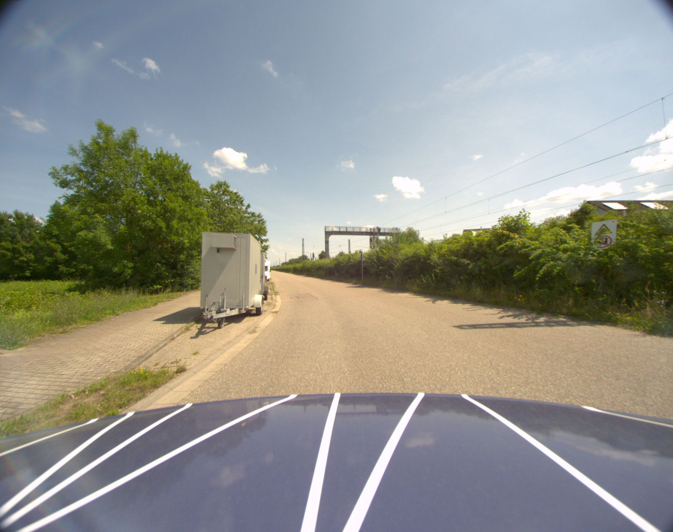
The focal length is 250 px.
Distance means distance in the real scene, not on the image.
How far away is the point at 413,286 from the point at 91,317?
44.1 ft

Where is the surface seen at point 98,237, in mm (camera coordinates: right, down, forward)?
(-11208, -1323, 11751)

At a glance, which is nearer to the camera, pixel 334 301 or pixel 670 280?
pixel 670 280

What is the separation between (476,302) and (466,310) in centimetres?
102

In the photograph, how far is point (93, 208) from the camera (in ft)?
41.6

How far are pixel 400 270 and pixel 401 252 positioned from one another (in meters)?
1.25

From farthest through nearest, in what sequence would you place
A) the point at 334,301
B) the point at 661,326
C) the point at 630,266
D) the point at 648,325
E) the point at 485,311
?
1. the point at 334,301
2. the point at 485,311
3. the point at 630,266
4. the point at 648,325
5. the point at 661,326

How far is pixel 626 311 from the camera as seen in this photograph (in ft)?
20.5

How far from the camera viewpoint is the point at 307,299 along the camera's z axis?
13.8 metres

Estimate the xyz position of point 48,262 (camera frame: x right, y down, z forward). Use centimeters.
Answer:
(-3350, -38, 2902)

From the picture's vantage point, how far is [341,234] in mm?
48358

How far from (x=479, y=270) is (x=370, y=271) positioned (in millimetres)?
12059

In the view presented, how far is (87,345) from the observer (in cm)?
546

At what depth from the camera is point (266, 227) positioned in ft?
87.7

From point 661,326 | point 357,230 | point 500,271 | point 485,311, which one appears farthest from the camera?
point 357,230

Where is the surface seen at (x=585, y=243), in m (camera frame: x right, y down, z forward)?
(7.33, -0.64, 7.22)

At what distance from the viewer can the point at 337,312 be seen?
9388 millimetres

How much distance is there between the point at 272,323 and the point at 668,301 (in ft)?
33.0

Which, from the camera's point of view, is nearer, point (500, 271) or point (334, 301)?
point (500, 271)

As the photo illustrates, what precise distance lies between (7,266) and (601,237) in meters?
53.3

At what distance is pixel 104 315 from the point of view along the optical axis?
7960 mm

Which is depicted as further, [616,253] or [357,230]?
[357,230]

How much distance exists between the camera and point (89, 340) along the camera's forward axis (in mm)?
5772
